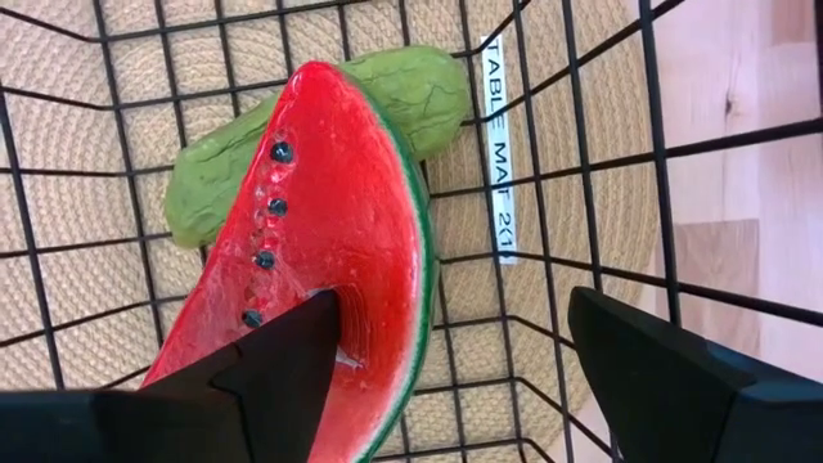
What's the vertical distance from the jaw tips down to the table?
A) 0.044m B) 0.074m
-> B) 0.074m
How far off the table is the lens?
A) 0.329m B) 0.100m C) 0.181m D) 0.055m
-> C) 0.181m
